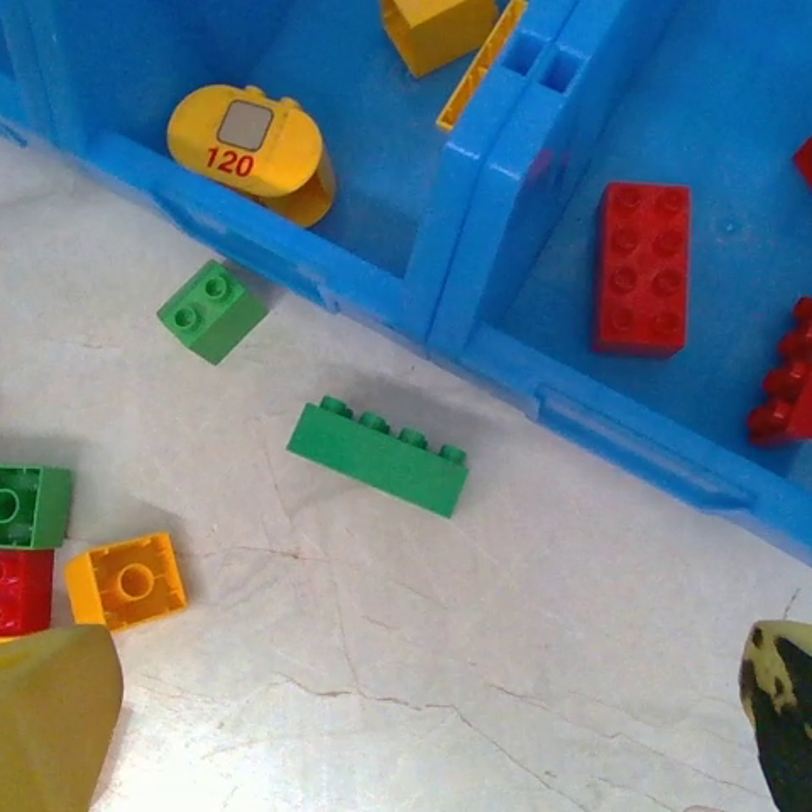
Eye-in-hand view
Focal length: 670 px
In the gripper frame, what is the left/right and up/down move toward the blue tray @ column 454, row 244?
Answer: 0.7 cm right and 3.4 cm up, roughly.
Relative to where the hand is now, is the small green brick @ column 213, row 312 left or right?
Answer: Left!
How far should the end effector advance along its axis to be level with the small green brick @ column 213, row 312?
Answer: 17.4 cm along the approach axis.
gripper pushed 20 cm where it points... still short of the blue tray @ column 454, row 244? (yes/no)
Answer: no
